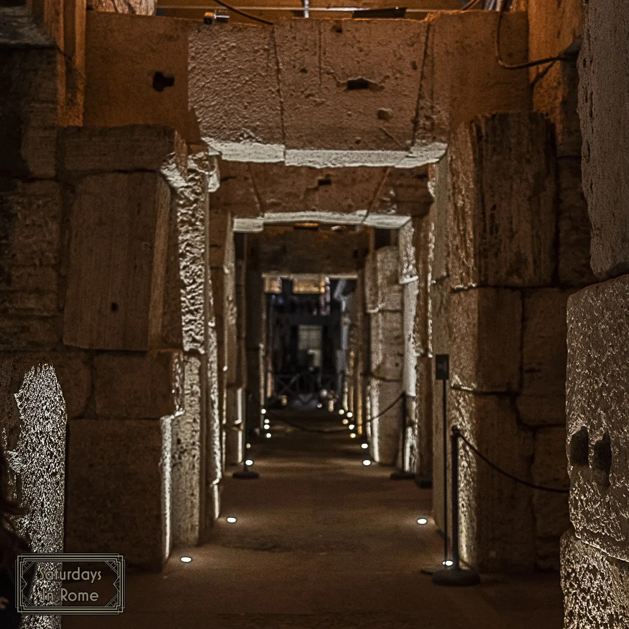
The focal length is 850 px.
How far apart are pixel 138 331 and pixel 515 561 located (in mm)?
2734

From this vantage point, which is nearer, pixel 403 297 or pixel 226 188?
pixel 226 188

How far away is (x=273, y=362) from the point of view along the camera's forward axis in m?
23.9

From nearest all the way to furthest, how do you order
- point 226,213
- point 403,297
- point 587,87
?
point 587,87 < point 226,213 < point 403,297

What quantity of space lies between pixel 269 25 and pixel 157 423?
106 inches

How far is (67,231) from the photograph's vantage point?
5.21 m

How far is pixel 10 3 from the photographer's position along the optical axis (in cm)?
449

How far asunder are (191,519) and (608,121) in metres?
4.33

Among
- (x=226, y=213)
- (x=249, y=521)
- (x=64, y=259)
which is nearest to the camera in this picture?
(x=64, y=259)

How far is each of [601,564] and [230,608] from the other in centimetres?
259

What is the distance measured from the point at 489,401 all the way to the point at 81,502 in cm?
260

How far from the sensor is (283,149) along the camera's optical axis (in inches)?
228

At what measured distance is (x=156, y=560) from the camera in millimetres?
5238

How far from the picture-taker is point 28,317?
519cm

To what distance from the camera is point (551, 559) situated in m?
5.32

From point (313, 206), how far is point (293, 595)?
4869mm

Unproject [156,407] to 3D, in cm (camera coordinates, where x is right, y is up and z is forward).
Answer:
(-96, -56, 517)

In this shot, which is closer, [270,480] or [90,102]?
[90,102]

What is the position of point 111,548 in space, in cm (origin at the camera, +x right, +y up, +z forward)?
(-125, -144, 523)

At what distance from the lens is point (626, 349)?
225cm

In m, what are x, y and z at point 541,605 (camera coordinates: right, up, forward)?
(1.24, -1.58, 4.61)

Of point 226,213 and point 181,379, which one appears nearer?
point 181,379

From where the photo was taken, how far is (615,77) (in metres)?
2.45
